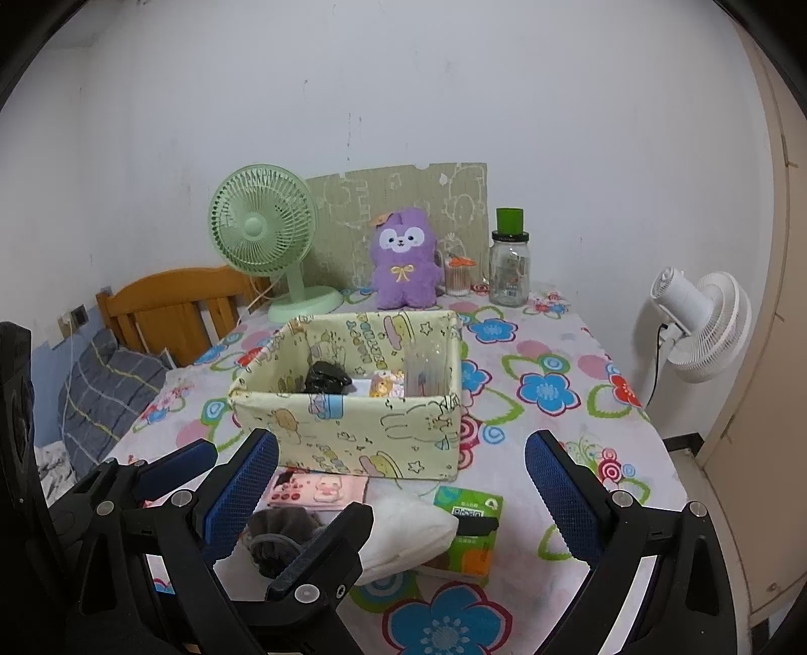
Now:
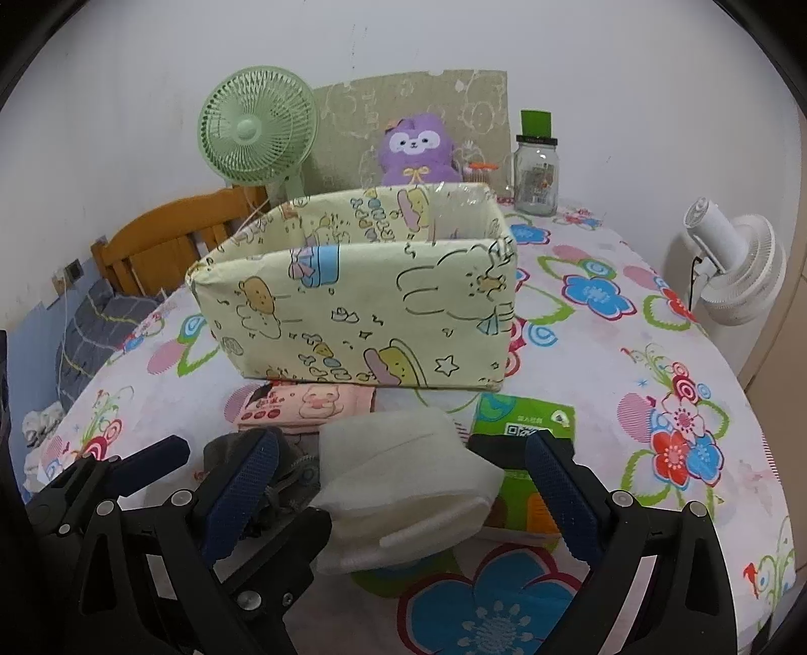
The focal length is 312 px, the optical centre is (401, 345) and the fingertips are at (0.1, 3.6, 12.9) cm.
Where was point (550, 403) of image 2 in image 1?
[485, 493]
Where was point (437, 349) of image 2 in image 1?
[409, 457]
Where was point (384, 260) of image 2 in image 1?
[372, 409]
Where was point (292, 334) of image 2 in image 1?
[309, 444]
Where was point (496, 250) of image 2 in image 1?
[444, 405]
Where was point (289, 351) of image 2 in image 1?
[306, 453]
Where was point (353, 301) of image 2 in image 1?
[352, 429]
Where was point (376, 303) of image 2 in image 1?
[367, 431]
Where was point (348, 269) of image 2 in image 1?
[349, 412]
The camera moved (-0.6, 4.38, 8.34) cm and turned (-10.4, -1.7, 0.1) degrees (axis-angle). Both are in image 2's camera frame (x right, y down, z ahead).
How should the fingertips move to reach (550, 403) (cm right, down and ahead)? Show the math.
Same point in image 1: (485, 493)
Lens distortion: large, but it has little effect on this depth
Corrected for the turn = (485, 493) rotated by (10.4, 1.7, -0.1) degrees = (489, 429)
Shift in x = 489 - 550 = -61 px
Pixels from centre = 489 - 401 = 88 px
Depth = (focal length * move right - pixels from centre * move ahead) / shift = (312 * (-0.6) - 88 * 8.34) / (-61) = (-187.2 - 733.92) / (-61) = -921.12 / (-61) = 15.1 cm
Right of the camera ~ 8.0 cm
Down from the camera ~ 3.1 cm
Offset = (right, down, depth) - fingertips = (8.0, 3.1, 15.1) - (0.1, 3.6, 12.9) = (7.9, -0.5, 2.2) cm
Is that point where the fingertips would close? no
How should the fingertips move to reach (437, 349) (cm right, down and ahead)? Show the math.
Same point in image 1: (409, 457)
Lens distortion: too large to triangulate
Depth ~ 16.9 cm
Right of the camera = (x - centre x) * depth / focal length = (437 - 401) * 16.9 / 312 = 1.9 cm
Down from the camera = (y - centre y) * depth / focal length = (349 - 345) * 16.9 / 312 = 0.2 cm
Offset = (right, down, depth) - fingertips = (1.9, 0.2, 16.9) - (0.1, 3.6, 12.9) = (1.8, -3.4, 4.0) cm
Is that point where the fingertips would close? no
